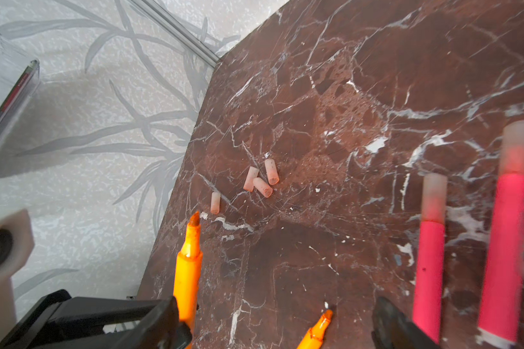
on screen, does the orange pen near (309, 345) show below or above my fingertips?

below

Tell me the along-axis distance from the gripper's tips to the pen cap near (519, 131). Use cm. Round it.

8 centimeters

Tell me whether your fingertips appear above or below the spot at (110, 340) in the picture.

above

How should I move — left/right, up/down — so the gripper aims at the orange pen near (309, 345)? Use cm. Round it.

right 3 centimeters, then down 12 centimeters

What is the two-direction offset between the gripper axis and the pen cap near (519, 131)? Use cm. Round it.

right 17 centimeters, then up 5 centimeters

